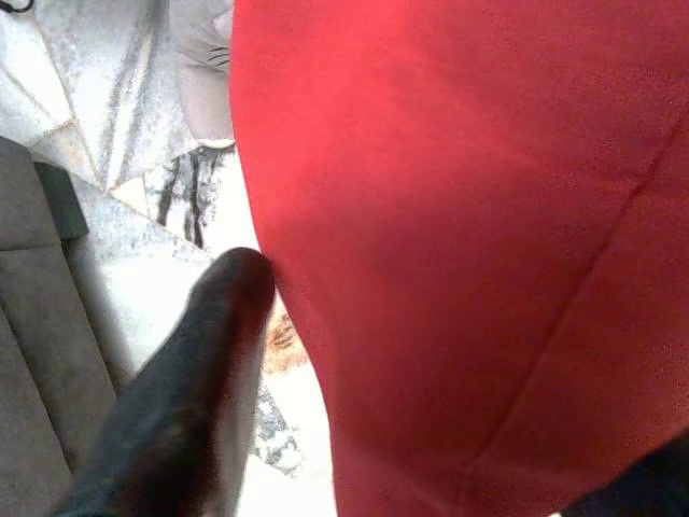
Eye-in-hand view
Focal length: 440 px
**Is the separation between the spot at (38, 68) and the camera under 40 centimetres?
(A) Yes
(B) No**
B

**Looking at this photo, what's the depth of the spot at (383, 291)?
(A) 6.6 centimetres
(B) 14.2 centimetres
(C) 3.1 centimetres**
A

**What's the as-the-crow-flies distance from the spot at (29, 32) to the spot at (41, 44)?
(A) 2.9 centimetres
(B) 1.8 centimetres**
A

